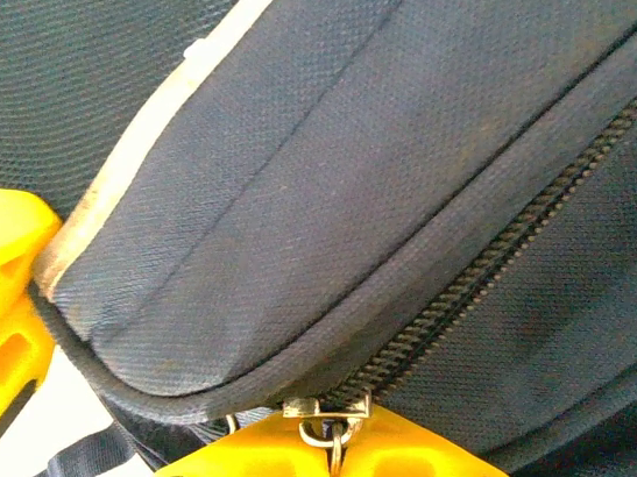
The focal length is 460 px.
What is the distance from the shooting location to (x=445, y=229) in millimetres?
73

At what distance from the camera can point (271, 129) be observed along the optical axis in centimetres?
8.6

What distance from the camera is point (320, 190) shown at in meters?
0.08

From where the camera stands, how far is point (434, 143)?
0.07 meters

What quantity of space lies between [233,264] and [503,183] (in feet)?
0.16

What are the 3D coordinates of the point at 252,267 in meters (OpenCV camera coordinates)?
(-0.012, 0.005, 0.083)

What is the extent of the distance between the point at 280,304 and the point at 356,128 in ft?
0.11

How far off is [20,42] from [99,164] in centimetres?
3.7

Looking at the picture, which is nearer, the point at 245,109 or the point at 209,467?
the point at 209,467

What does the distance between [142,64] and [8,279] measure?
0.05 m

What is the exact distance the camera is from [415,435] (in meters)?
0.07

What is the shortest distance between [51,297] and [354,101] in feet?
0.24

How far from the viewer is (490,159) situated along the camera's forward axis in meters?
0.07

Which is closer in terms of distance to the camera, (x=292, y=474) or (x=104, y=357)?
(x=292, y=474)

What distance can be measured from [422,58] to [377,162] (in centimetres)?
1.9

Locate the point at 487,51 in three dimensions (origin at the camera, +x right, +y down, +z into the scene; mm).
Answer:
(27, -30, 73)

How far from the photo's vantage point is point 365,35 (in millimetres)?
81

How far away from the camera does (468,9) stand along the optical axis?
7.5cm

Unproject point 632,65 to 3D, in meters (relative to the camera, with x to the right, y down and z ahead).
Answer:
(0.049, -0.027, 0.070)

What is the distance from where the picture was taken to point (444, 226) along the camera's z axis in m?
0.07
